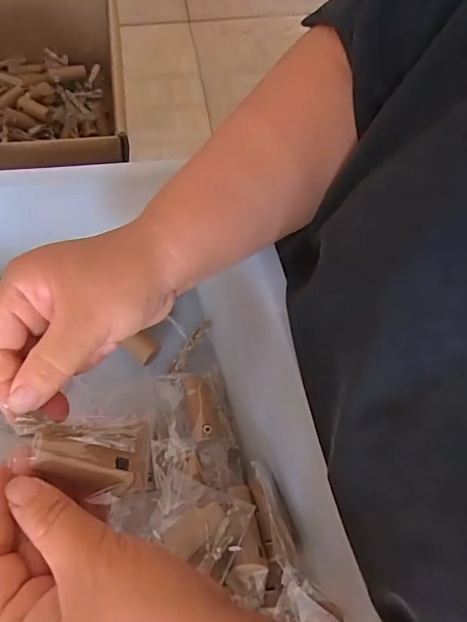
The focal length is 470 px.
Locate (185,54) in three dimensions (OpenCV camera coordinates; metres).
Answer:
(-0.128, -0.636, 1.139)

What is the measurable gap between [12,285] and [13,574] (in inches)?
4.90

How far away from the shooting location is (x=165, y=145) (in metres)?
0.994

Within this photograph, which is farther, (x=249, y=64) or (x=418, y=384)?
(x=249, y=64)

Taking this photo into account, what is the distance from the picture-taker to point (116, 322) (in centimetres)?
22.1

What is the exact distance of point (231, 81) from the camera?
42.69 inches

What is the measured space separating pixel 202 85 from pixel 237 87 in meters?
0.080

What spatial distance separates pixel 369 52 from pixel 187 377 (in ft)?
0.809

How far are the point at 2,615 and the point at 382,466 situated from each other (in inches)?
6.26

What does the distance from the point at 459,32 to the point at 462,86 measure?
0.025 meters

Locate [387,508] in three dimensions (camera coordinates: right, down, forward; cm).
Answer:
(6.0, 8.0, 20.3)

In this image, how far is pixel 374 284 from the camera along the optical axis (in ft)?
0.699

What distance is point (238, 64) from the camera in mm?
1120

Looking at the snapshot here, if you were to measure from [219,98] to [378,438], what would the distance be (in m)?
1.019

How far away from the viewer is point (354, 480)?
0.725 ft

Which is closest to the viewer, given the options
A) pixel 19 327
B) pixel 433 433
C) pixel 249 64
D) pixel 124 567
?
pixel 124 567

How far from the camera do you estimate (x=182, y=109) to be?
1031mm

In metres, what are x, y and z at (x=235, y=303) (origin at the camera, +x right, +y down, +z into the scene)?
(-0.002, -0.006, 0.378)

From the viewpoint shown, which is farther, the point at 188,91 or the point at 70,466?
the point at 188,91

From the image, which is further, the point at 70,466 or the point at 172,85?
the point at 172,85

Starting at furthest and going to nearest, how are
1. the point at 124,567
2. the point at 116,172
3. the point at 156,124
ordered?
the point at 156,124 > the point at 116,172 > the point at 124,567

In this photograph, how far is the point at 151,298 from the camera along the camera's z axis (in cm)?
23.0

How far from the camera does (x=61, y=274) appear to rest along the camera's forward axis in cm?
21.5
